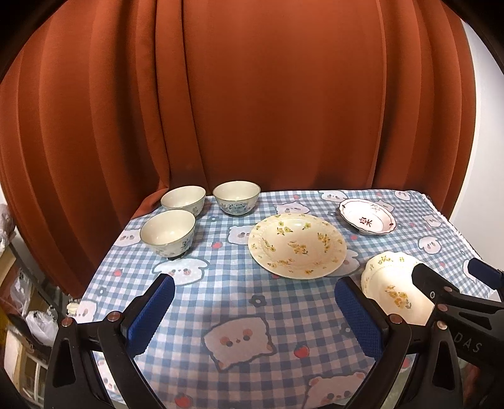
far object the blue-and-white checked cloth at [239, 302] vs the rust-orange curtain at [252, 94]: rust-orange curtain
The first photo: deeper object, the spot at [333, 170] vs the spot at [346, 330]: spot at [333, 170]
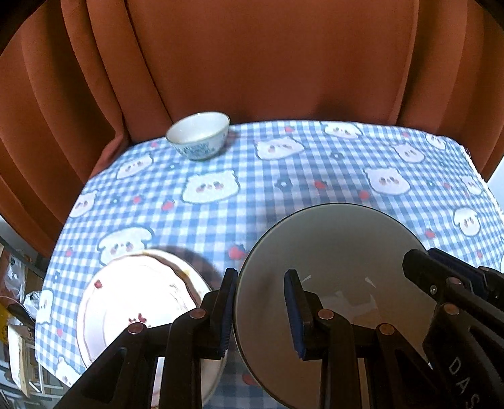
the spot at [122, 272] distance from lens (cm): 21
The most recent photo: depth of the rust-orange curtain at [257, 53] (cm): 35
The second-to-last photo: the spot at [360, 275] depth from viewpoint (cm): 34
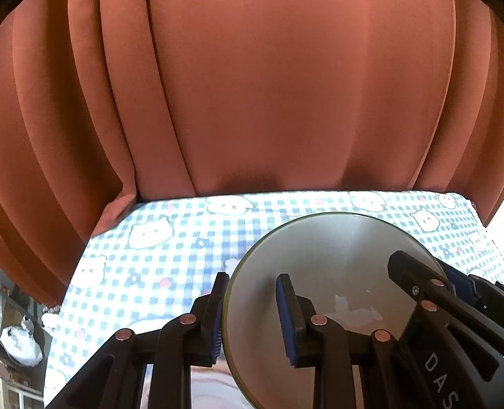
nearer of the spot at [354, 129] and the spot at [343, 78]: spot at [343, 78]
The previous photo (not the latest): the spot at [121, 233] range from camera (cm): 31
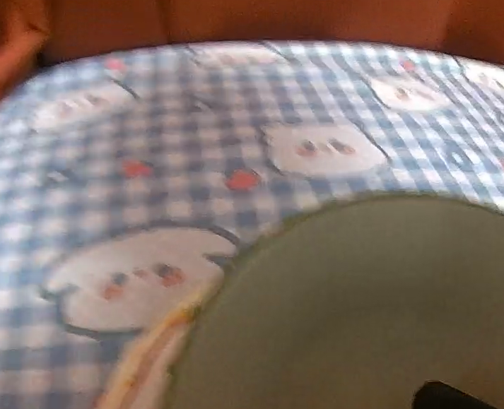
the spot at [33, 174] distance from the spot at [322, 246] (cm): 29
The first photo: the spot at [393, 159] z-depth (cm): 59
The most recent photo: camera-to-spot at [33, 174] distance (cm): 32
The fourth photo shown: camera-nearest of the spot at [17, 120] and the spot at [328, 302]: spot at [328, 302]
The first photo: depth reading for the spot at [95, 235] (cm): 58
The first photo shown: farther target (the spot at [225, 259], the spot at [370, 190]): spot at [370, 190]
